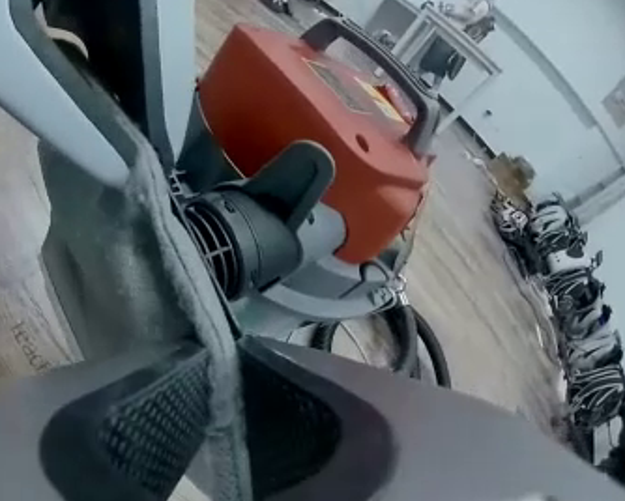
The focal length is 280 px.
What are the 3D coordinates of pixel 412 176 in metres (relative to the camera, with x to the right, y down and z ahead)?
(0.070, -0.049, 0.194)

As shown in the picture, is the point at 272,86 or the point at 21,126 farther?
the point at 21,126

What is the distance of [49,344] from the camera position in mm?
292

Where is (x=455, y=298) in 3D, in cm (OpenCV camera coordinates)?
(56.5, 19.4, 113.1)

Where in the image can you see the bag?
(139, 240)

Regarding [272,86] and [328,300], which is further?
[328,300]

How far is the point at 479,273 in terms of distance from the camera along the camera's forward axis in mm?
1410

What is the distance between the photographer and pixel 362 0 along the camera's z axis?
3.425 metres

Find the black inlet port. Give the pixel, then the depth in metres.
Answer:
[259,225], 0.141 metres

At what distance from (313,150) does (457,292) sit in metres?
1.208

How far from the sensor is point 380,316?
76.2 centimetres

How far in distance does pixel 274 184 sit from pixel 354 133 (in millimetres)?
64

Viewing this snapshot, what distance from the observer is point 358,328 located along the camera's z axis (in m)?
0.704

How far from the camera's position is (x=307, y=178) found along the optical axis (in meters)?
0.136

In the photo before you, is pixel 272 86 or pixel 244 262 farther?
pixel 272 86

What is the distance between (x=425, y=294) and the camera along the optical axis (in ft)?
3.290

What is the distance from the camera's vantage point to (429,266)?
3.652 feet

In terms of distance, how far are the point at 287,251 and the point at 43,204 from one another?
496 mm

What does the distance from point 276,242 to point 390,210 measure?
0.083 meters
